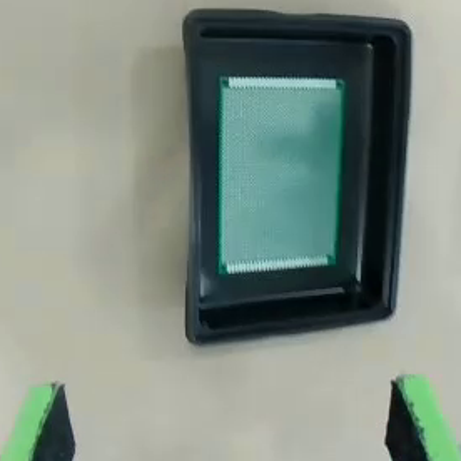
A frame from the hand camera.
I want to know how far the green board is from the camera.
37.0 cm
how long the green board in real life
12.2 cm
